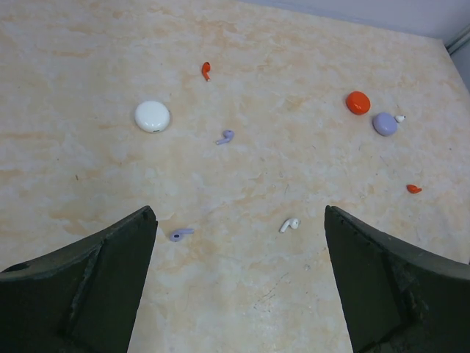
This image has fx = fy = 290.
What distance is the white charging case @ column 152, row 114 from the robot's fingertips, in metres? My estimate: 0.306 m.
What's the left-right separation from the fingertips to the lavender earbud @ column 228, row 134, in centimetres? 2.0 cm to the left, roughly.
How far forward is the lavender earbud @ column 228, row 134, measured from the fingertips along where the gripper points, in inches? 10.2 in in the pointing direction.
